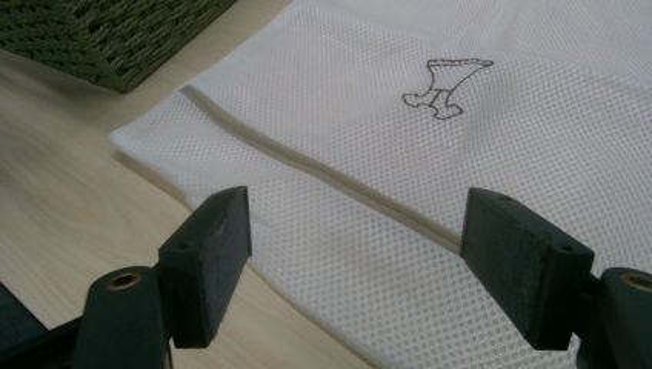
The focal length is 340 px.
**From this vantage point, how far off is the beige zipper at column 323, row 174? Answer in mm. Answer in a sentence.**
It's about 228 mm away.

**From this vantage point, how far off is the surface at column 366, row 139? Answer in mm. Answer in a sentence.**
It's about 238 mm away.

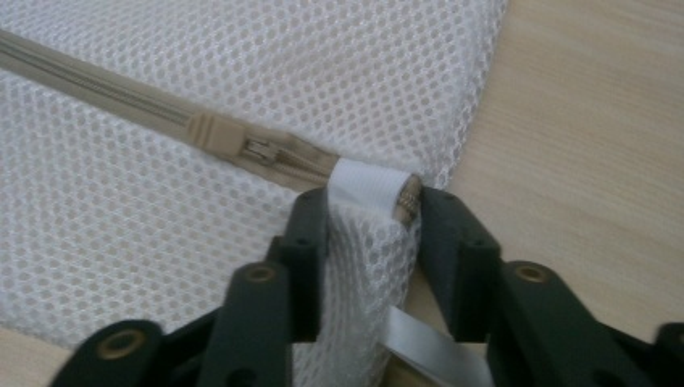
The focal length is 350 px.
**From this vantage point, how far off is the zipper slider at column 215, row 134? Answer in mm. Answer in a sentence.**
It's about 99 mm away.

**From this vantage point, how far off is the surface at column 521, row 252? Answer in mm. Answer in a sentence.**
It's about 116 mm away.

